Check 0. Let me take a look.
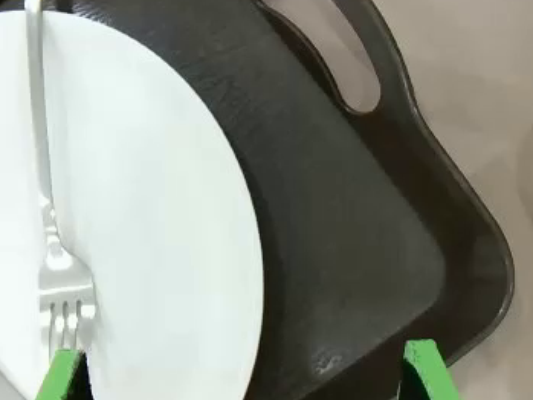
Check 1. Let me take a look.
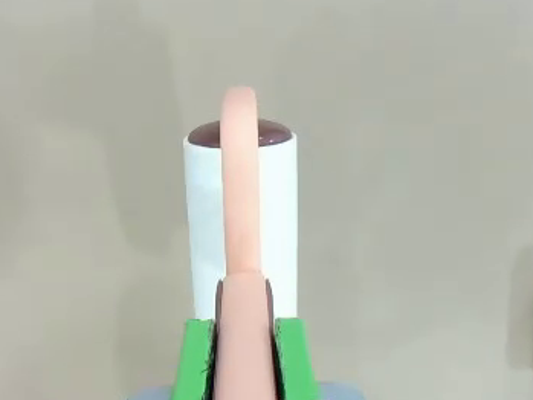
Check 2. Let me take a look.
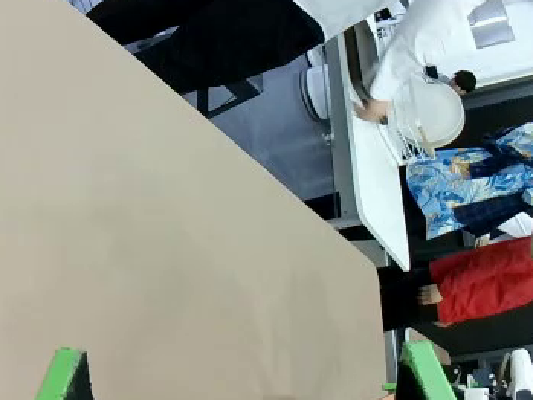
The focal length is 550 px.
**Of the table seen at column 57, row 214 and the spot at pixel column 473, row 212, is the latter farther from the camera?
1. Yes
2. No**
1

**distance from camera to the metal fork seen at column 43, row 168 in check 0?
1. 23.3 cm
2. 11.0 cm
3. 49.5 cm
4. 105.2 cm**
1

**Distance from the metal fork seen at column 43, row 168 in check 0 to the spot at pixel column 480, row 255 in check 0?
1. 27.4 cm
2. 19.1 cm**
2

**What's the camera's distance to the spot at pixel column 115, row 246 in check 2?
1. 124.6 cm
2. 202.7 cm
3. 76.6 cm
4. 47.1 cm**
4

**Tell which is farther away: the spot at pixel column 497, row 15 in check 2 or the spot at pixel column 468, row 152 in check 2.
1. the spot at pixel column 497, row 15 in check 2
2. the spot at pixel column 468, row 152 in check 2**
1

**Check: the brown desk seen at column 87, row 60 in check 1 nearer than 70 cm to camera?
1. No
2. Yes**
2

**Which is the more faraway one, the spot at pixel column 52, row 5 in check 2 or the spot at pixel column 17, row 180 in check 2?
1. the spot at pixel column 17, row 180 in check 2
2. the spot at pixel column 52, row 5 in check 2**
2

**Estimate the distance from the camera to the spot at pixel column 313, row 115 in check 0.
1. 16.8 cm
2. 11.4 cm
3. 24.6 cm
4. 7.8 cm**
3

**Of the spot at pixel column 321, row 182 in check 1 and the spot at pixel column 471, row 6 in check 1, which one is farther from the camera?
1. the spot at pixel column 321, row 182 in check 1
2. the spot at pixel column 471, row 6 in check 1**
2

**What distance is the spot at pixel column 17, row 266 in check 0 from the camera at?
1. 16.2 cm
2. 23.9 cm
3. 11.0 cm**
2

